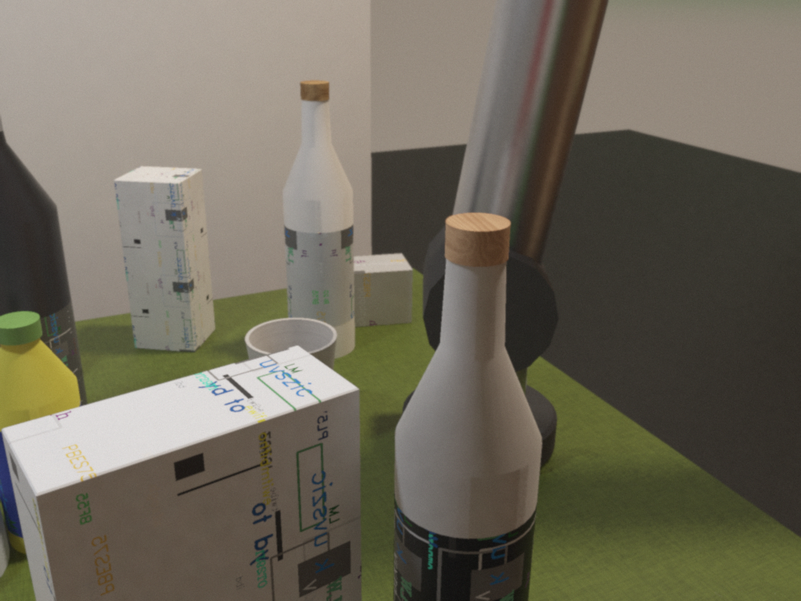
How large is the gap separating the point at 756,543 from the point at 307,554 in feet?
1.269

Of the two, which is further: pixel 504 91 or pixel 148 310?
pixel 148 310

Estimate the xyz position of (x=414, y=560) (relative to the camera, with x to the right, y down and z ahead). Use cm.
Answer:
(0.7, 13.4, 41.9)

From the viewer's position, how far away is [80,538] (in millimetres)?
344

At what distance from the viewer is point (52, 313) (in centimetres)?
64.0

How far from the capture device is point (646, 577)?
59.3 centimetres

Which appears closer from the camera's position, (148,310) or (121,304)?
(148,310)

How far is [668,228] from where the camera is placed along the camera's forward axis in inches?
159.68

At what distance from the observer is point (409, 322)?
3.326 feet

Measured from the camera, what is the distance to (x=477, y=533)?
1.308ft

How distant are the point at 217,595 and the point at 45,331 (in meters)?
0.328

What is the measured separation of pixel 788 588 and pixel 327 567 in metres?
0.355

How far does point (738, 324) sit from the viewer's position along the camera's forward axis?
116.59 inches

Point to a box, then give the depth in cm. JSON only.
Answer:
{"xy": [166, 257], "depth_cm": 89.0}

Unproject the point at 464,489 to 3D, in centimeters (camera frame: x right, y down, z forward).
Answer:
(3.1, 9.1, 38.9)

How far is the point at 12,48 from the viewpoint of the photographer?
3.397 ft

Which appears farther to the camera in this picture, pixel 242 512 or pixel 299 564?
pixel 299 564

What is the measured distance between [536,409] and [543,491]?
86 mm
